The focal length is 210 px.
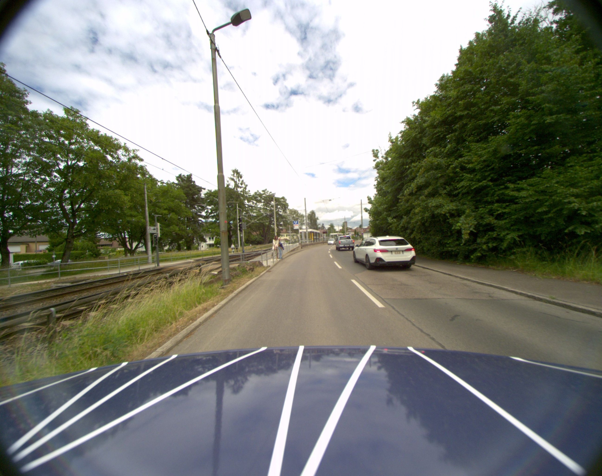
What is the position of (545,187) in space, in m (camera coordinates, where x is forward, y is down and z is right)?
(6.55, -1.64, 7.56)

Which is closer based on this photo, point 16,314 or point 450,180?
point 16,314

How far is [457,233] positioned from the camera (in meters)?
9.26

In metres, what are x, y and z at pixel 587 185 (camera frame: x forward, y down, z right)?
(6.54, -1.68, 8.85)

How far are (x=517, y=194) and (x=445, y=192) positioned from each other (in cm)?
258

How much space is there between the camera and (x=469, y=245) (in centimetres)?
916

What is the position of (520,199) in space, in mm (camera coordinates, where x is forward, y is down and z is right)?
(6829, -1325, 7054)

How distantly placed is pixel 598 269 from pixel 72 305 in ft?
52.1

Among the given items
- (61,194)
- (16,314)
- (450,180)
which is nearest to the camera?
(16,314)

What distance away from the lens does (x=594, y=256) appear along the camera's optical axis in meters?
6.61

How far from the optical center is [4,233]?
1433cm

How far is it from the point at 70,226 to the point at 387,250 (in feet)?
95.1

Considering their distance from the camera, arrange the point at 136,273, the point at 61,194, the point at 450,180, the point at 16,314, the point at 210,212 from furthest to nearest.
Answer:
the point at 210,212 → the point at 61,194 → the point at 136,273 → the point at 450,180 → the point at 16,314

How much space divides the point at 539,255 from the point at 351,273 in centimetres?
635

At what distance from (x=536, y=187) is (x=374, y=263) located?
19.0ft

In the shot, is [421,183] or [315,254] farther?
[315,254]

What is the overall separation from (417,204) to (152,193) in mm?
31168

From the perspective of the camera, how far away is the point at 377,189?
20.0 m

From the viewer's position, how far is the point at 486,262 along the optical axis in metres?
8.62

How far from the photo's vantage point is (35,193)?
1602cm

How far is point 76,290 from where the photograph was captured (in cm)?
1005

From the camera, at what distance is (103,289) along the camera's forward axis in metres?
9.94

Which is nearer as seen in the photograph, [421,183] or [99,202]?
[421,183]
